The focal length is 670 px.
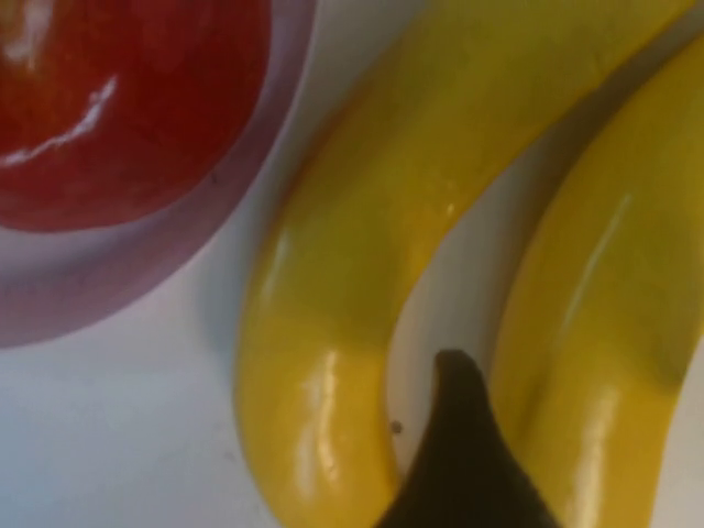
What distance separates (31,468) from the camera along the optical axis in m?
0.204

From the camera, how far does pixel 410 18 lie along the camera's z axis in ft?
0.553

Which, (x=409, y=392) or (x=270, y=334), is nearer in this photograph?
(x=270, y=334)

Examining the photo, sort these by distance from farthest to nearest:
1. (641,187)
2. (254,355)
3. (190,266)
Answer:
(190,266)
(254,355)
(641,187)

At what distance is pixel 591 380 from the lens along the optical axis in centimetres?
14.4

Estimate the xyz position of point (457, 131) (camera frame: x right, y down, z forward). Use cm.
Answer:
(2.4, -3.2, 14.7)

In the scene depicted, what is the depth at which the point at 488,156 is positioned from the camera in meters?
0.150

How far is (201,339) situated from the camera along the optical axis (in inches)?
7.58

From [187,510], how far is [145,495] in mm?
14

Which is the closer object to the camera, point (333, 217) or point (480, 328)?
point (333, 217)

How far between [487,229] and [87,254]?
0.112 metres

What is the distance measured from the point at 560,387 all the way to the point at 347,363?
1.89 inches

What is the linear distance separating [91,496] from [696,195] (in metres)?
0.184

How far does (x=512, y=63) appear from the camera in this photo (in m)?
0.144

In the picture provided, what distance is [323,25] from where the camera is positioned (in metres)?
0.171

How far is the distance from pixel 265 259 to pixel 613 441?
89 millimetres

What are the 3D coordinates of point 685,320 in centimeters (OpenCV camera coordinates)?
(7.1, 0.9, 14.3)

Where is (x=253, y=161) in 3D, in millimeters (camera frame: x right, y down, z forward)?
(-26, -32, 181)

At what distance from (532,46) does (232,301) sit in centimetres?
10.2

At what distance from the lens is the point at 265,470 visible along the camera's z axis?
167mm

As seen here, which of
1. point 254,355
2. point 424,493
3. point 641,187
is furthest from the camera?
point 254,355

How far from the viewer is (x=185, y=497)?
20.2 cm

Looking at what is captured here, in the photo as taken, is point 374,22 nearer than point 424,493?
No
